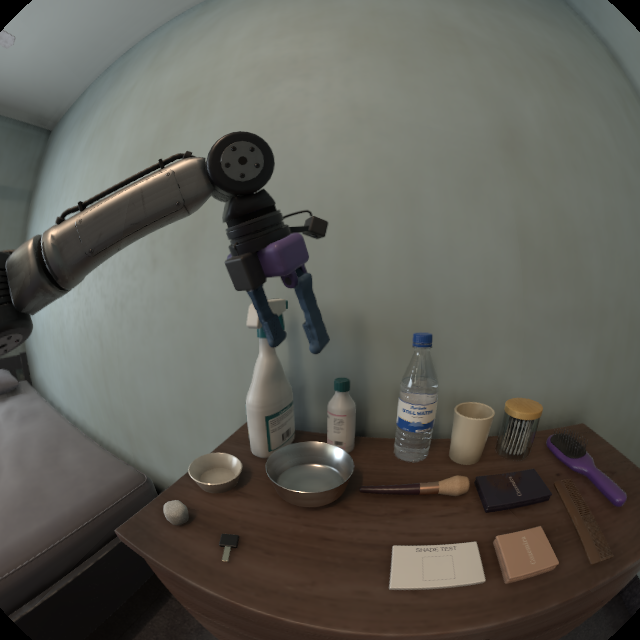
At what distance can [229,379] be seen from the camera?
55.2 cm

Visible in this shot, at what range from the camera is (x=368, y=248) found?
0.45 metres

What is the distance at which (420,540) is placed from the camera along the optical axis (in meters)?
0.21

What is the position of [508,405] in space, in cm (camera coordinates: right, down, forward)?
(32.0, 14.5, 34.3)

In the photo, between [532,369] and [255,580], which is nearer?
[255,580]

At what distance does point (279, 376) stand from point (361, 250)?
10.46 inches

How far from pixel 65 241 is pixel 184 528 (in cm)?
34.2

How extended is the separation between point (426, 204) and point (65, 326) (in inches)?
56.77

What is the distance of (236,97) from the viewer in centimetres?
48.8

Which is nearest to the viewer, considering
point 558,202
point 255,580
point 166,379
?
point 255,580

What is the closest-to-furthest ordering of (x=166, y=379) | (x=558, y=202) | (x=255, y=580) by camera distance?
(x=255, y=580)
(x=558, y=202)
(x=166, y=379)

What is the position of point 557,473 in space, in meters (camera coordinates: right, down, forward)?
(0.386, 0.249, 0.240)

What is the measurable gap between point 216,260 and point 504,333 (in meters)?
0.61

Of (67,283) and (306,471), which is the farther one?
(306,471)

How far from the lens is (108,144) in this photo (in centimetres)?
64.1

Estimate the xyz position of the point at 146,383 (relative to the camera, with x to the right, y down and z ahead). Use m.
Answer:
(-0.515, 0.189, 0.636)

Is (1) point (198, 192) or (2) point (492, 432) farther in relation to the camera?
(2) point (492, 432)

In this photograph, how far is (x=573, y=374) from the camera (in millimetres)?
361

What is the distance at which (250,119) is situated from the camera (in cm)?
48.5

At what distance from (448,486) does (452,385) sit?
0.21 metres

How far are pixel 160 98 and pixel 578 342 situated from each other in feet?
4.64

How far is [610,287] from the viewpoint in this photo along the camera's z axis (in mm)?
315

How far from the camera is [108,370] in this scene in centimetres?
69.4
